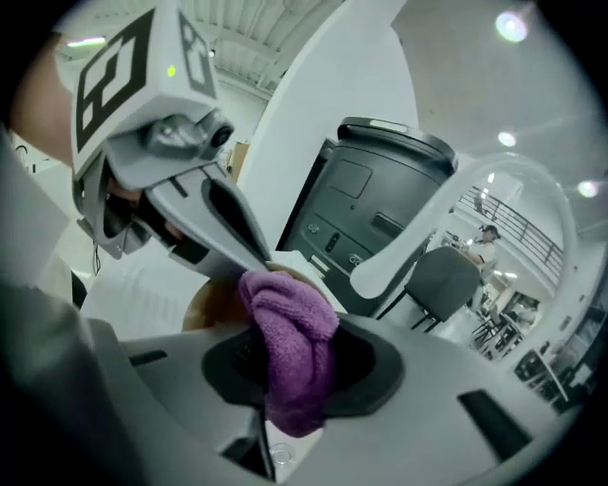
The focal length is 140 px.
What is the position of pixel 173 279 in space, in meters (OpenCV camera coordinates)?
(-0.248, 0.076, 0.211)

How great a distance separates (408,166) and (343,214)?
27.7cm

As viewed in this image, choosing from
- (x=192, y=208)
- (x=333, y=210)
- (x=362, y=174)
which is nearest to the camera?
(x=192, y=208)

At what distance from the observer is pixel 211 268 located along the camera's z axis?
7.9 centimetres

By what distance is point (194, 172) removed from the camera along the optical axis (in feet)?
0.243

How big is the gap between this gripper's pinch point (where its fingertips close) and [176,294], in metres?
0.241

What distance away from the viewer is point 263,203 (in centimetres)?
55.0

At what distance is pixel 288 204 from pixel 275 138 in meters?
0.271

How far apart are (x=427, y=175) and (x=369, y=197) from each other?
206 millimetres

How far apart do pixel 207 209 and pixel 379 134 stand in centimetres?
54.4

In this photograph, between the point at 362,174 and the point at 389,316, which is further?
the point at 389,316

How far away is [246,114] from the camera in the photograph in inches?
86.55

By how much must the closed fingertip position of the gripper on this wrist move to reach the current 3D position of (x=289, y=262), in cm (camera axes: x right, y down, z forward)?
(-3.5, 1.2, 29.6)

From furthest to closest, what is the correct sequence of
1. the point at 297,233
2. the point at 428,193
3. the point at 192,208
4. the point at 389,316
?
the point at 389,316 > the point at 297,233 > the point at 428,193 > the point at 192,208

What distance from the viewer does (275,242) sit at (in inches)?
27.25

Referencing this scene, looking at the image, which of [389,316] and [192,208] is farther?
[389,316]

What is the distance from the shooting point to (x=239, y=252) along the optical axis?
89mm

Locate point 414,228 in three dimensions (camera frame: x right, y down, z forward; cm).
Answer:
(7.7, -0.8, 8.6)

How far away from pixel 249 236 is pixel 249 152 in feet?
1.806

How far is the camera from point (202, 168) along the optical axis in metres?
0.084

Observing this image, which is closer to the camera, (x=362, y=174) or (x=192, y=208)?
(x=192, y=208)

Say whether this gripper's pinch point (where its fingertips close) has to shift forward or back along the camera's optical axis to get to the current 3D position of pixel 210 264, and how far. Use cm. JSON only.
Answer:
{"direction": "back", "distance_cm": 3.0}

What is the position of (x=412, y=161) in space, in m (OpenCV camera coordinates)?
(0.343, -0.247, 0.355)

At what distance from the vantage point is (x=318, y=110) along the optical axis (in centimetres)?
42.9

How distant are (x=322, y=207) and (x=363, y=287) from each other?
0.510 m

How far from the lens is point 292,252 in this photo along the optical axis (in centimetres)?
44.2

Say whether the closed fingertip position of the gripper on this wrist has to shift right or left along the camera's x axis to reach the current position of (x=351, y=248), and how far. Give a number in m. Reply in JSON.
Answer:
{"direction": "right", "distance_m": 0.176}
